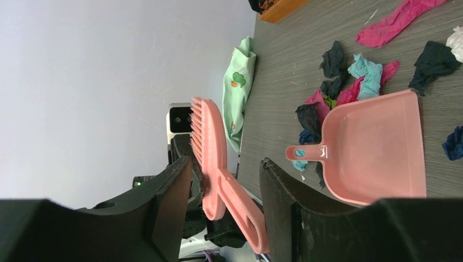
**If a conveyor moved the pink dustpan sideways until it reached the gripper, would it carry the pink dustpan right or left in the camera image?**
left

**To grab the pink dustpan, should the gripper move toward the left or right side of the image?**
right

